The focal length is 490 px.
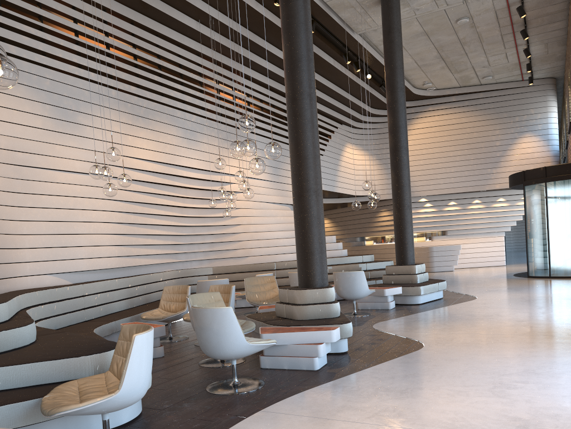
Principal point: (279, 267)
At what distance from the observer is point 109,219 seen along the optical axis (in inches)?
304

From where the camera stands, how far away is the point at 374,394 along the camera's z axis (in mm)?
3932

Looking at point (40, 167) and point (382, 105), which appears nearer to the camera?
point (40, 167)

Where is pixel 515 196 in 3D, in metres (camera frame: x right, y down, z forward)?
(8.37, -2.51, 17.46)

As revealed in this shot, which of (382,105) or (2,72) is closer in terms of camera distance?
(2,72)

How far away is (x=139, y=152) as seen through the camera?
27.2 feet

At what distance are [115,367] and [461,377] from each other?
284cm

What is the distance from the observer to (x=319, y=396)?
13.0 ft

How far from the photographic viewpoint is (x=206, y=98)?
9.97 metres

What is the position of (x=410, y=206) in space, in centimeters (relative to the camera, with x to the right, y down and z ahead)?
(261, -121, 982)

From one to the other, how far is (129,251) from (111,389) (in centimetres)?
532

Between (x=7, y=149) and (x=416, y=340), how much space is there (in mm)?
5677

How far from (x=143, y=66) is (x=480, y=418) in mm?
7828

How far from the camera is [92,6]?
25.1 feet

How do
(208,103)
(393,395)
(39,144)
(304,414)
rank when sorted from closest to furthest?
(304,414), (393,395), (39,144), (208,103)

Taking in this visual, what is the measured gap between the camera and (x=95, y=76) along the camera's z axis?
296 inches

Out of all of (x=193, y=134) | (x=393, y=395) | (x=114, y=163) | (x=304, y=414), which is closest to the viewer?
(x=304, y=414)

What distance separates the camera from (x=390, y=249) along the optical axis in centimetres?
1889

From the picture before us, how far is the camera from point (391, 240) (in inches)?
756

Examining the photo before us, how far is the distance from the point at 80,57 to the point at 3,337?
16.9ft

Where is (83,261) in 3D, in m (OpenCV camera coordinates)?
(-2.87, -0.09, 7.21)

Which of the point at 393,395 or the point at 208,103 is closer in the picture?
the point at 393,395

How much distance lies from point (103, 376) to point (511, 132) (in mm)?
16584
